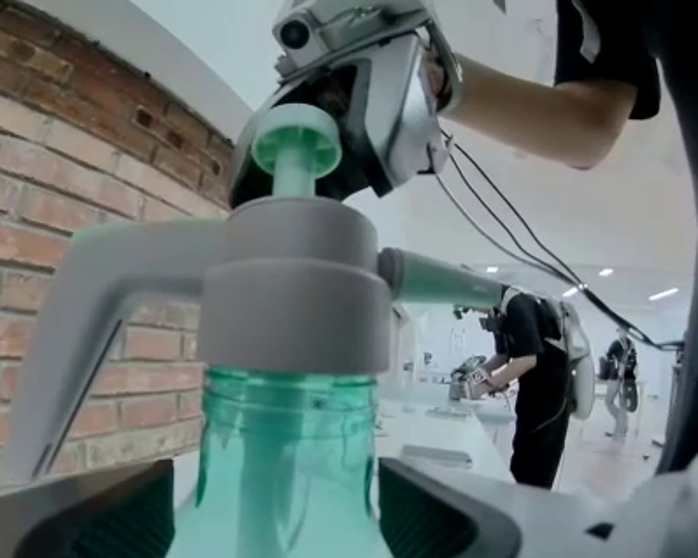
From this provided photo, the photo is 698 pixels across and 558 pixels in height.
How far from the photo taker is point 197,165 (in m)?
0.497

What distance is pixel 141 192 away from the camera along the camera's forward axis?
0.367m

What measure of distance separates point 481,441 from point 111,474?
81.7 centimetres

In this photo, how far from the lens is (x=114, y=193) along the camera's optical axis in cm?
31.9

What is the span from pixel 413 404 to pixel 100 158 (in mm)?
1320

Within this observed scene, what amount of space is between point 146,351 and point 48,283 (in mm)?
191

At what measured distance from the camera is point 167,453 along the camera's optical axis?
1.096 ft

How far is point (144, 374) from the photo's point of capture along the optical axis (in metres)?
0.329

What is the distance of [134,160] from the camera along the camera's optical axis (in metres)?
0.355

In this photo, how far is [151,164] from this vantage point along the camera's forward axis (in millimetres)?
389

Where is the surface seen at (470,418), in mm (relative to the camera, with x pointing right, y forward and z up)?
(481, 904, -495)

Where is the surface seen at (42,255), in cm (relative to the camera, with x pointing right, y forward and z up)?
(-38.4, 20.7, 5.6)

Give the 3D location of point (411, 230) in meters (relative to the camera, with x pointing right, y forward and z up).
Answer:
(0.713, 3.146, 0.555)

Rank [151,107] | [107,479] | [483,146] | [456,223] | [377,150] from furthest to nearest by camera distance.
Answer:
[456,223] → [483,146] → [151,107] → [377,150] → [107,479]

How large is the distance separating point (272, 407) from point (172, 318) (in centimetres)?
45.7

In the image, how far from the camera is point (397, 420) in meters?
0.831

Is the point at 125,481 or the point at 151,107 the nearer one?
the point at 125,481

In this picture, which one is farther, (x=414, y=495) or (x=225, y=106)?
(x=225, y=106)

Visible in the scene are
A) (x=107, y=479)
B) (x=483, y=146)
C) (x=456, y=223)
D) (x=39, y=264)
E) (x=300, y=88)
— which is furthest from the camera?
(x=456, y=223)

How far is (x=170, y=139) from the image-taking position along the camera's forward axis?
1.415 feet

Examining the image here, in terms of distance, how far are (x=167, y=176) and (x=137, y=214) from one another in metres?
0.109

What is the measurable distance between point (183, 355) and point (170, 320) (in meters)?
0.073

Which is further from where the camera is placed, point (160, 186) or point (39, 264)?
point (160, 186)
